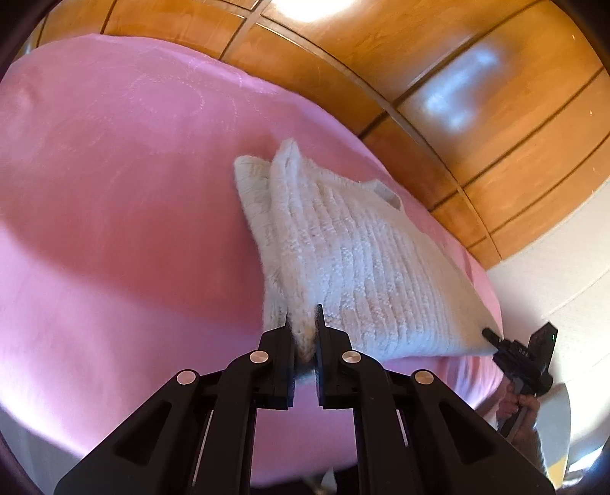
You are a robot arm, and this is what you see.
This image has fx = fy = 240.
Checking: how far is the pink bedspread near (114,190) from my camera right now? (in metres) 0.121
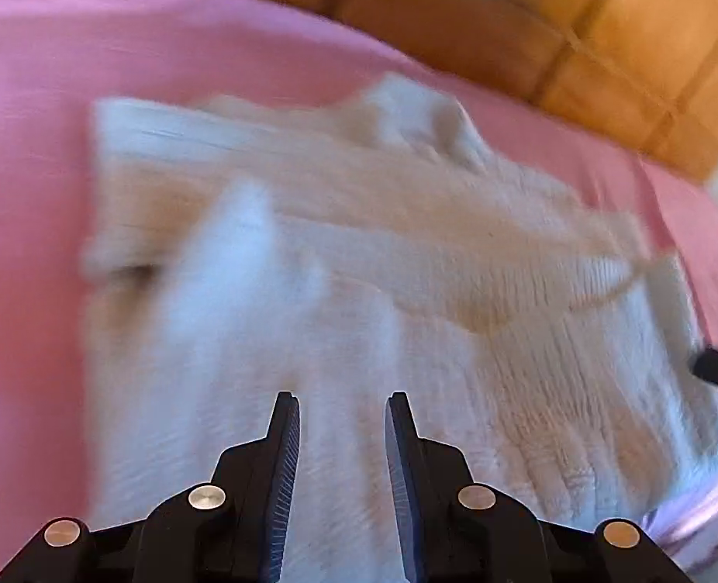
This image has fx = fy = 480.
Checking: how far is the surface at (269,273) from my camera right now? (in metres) 0.210
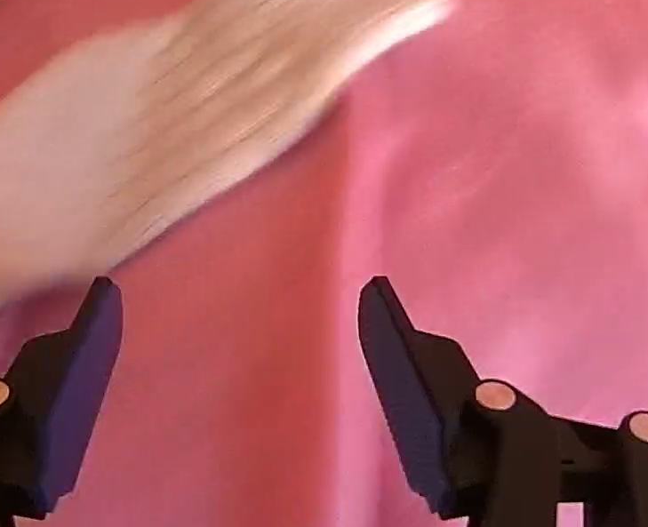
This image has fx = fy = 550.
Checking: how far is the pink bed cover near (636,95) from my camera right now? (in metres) 0.169
